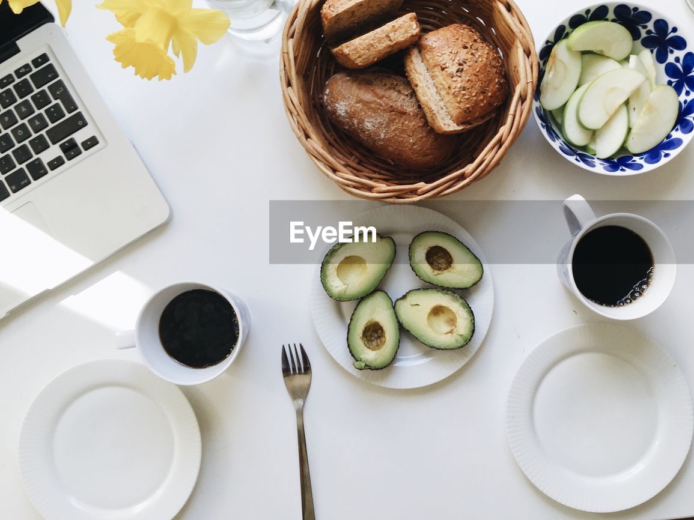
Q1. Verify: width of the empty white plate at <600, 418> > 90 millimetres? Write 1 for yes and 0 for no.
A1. 1

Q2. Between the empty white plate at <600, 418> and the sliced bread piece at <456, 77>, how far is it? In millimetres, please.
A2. About 354 millimetres apart.

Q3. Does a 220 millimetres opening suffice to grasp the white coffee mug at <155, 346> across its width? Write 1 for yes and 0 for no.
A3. 1

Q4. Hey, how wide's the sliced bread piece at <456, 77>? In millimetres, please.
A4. Something like 84 millimetres.

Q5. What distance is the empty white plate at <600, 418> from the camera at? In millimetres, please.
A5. The empty white plate at <600, 418> sits about 746 millimetres away.

